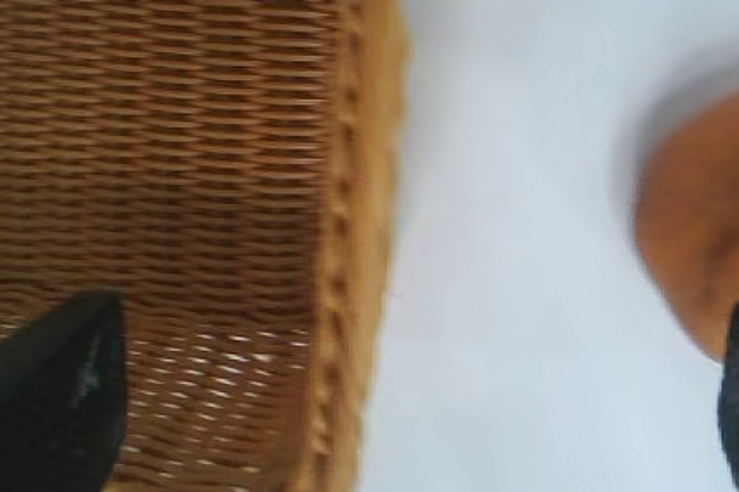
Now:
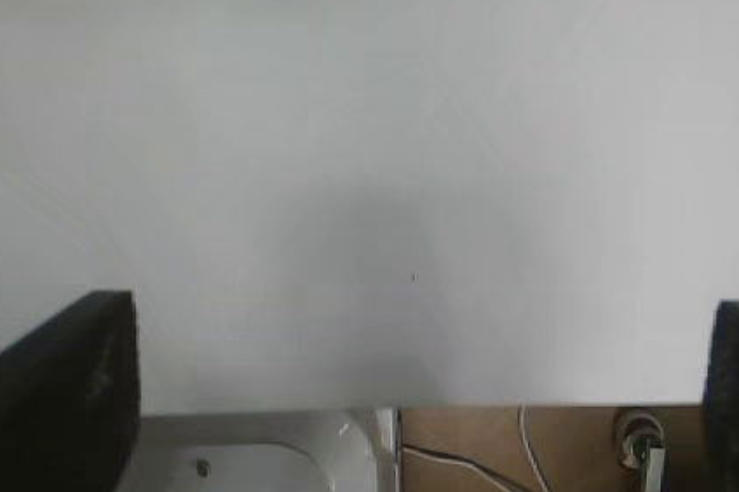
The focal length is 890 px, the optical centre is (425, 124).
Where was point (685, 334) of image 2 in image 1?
out of view
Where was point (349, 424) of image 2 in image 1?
out of view
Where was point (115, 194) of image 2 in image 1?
out of view
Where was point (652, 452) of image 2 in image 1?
out of view
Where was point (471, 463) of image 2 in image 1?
out of view
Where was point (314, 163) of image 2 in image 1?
out of view
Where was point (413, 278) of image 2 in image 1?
out of view
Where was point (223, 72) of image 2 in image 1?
out of view
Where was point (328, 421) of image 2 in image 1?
out of view
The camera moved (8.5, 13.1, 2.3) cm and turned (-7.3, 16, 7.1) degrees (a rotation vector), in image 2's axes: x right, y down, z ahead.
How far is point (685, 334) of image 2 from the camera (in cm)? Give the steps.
In image 1: out of view, so can't triangulate
Depth ~ 32.5 cm
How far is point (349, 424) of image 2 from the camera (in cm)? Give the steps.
In image 1: out of view, so can't triangulate
Depth ~ 49.2 cm
